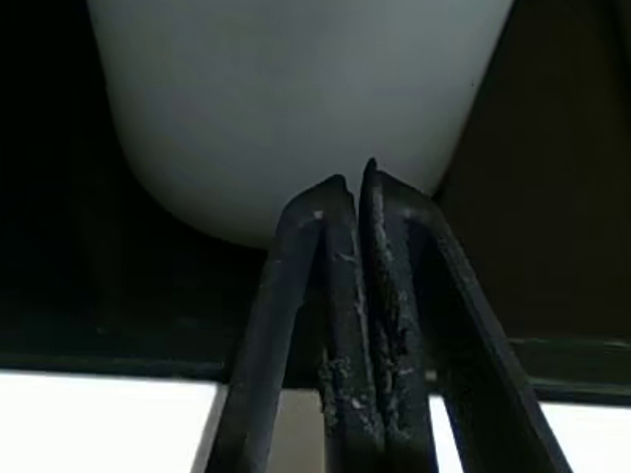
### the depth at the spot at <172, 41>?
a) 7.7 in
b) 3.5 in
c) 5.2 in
c

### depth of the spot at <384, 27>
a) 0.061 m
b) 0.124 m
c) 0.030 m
b

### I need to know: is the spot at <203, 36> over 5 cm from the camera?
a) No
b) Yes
b

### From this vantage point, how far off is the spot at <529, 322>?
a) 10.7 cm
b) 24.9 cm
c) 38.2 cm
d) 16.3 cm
d

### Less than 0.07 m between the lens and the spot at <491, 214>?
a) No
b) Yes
a

